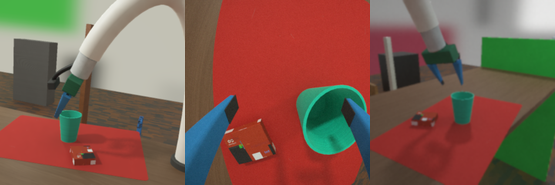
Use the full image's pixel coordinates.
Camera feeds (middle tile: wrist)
Question: Would moving the gripper 4 centimetres in its pointing direction leave it still before the cup? Yes or no?
Answer: Yes

Question: How far must the end effector travel sideways and vertically to aim directly at the box, in centimetres? Just the number. Positive means left and up.
Answer: (6.9, -11.4)

Question: What is the up/down distance the TCP must travel in the tool frame to align with the cup, in centimetres? Just the number. Positive means up.
Answer: -8.4

Question: Could you tell me how far to the left or right the cup is from the fingers, in centimetres? Just the number. Use signs: + is left.
Answer: -5.9

